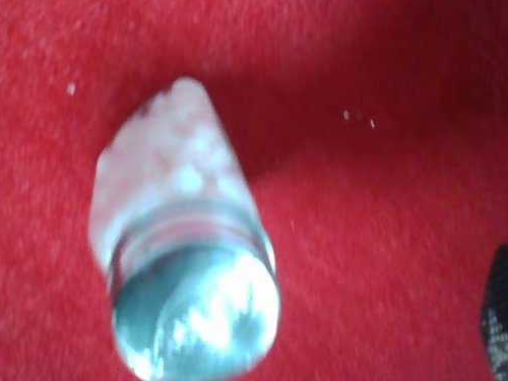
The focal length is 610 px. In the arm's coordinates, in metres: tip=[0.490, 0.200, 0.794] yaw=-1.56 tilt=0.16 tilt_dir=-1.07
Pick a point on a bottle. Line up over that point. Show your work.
Bottle: at (183, 229)
Where the gripper would land: (231, 290)
Gap right in the image ≈ -0.009 m
Gap up in the image ≈ 0.014 m
Image right, in the arm's axes = (cos(yaw), sin(yaw)) = (cos(-1.56), sin(-1.56)) = (0.011, -1.000)
Image up, in the arm's axes = (-sin(yaw), cos(yaw)) = (1.000, 0.011)
Move = gap right × image right + gap up × image up = -0.009 × (0.011, -1.000) + 0.014 × (1.000, 0.011) = (0.014, 0.009) m
Goal = tip + move = (0.490, 0.200) + (0.014, 0.009) = (0.504, 0.209) m
Length of the move = √(0.014² + 0.009²) = 0.017 m
Lined up already (within 0.02 m)? 0.017 < 0.02, so yes
